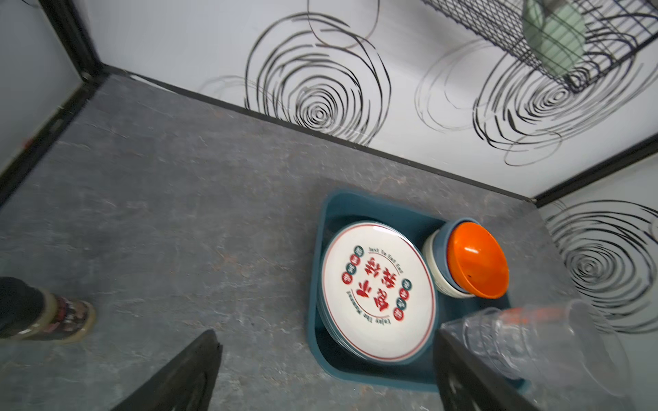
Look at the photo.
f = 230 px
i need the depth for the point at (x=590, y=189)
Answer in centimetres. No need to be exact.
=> 65 centimetres
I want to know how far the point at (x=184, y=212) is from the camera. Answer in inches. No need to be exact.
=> 14 inches
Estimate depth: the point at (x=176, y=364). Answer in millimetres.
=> 73 millimetres
